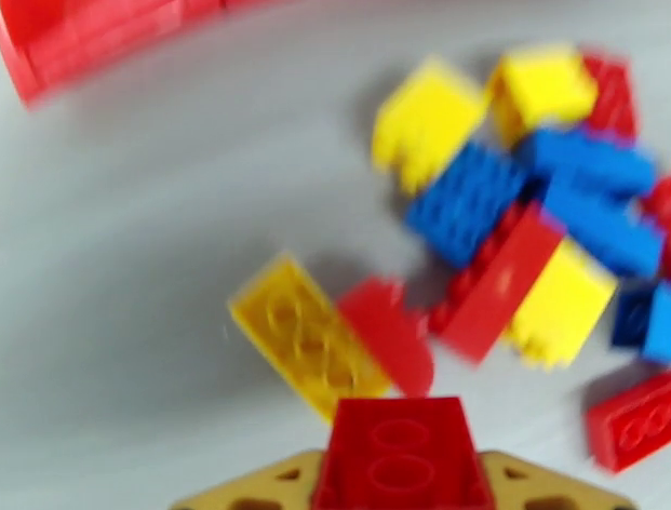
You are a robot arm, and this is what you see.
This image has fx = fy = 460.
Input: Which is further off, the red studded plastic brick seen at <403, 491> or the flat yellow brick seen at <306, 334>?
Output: The flat yellow brick
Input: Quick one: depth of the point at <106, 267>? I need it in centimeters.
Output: 19.6 cm
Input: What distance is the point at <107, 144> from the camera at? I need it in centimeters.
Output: 20.6 cm
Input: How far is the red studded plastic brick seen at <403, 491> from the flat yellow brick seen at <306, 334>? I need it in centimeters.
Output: 10.2 cm
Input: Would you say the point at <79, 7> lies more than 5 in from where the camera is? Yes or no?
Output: Yes
